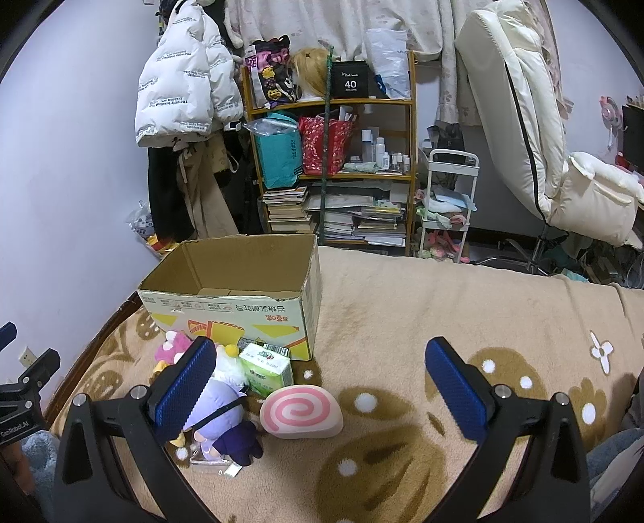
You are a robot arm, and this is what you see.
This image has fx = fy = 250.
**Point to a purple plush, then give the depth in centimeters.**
(226, 422), 21.3cm

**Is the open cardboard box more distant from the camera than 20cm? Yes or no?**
yes

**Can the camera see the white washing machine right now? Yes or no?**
no

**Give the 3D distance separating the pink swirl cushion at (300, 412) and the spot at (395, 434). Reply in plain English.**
Estimated: 11.5cm.

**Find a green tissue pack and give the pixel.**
(268, 368)

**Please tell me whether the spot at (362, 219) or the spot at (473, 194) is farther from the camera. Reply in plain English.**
That would be the spot at (362, 219).

